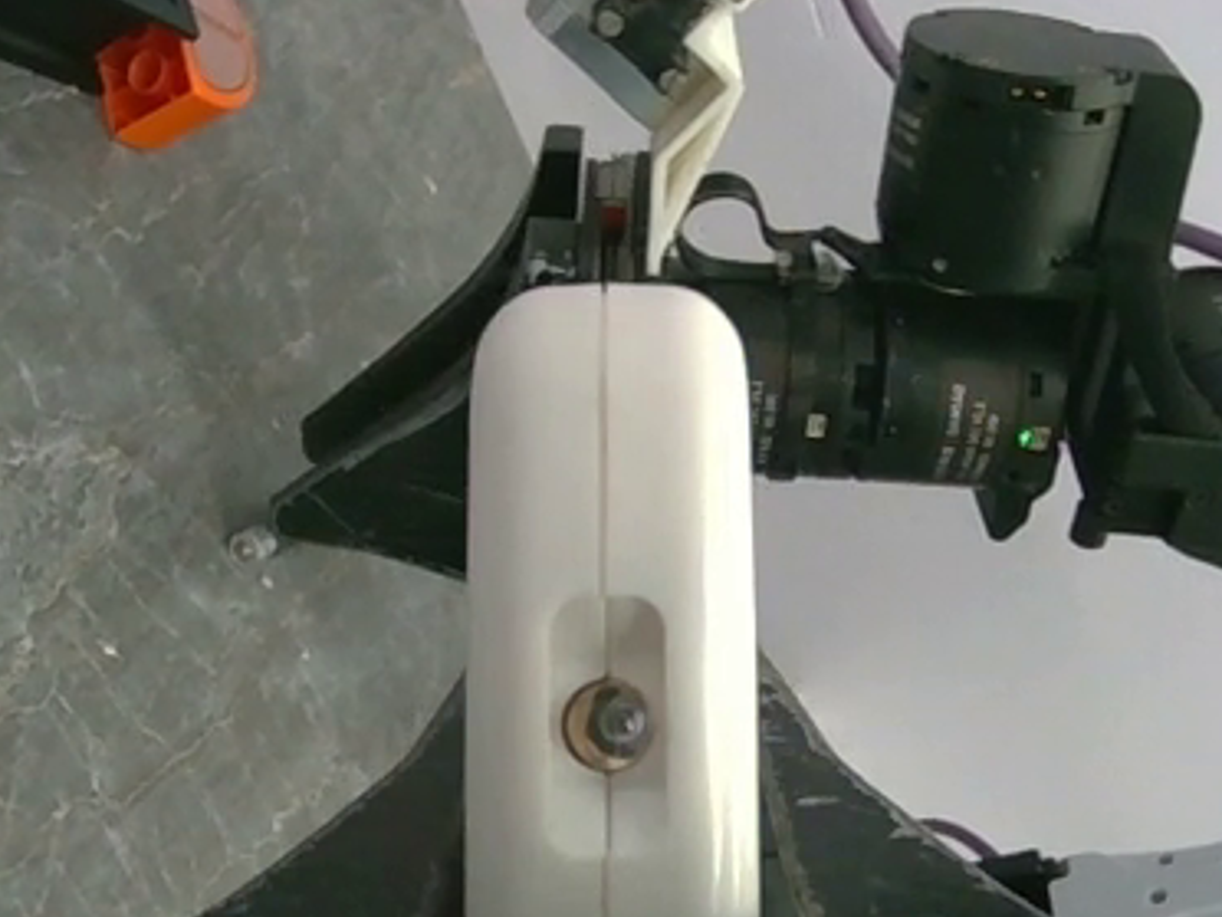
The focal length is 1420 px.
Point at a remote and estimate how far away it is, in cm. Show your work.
Position in the image: (609, 455)
Edge pixels: (468, 737), (753, 737)
Size in the image = 753 − 468 = 285 px
Physical size ≈ 1.8 cm
Distance = focal length × physical size ÷ size in the image = 1420 × 1.8 ÷ 285 = 9.0 cm
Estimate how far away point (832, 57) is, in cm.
74.5
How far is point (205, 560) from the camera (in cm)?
38.3
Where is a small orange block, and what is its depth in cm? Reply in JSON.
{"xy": [175, 70], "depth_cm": 40.7}
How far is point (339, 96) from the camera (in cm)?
56.8
